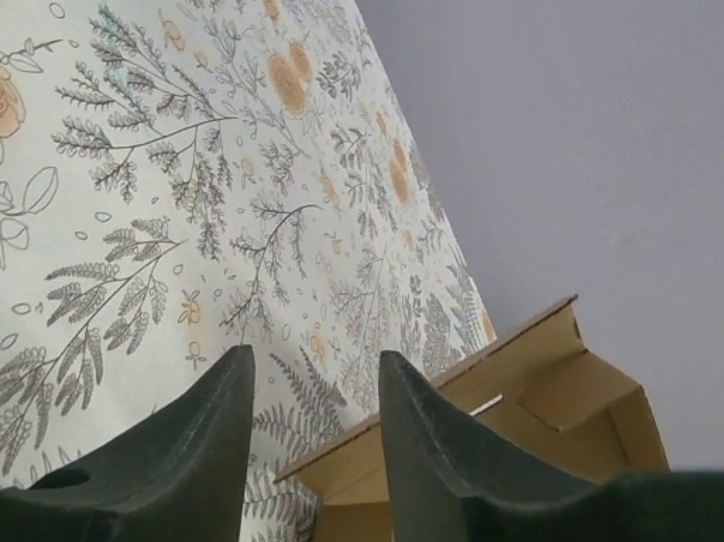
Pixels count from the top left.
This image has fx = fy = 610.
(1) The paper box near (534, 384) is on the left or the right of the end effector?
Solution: Right.
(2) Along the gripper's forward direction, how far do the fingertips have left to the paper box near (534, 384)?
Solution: Approximately 1.8 in.
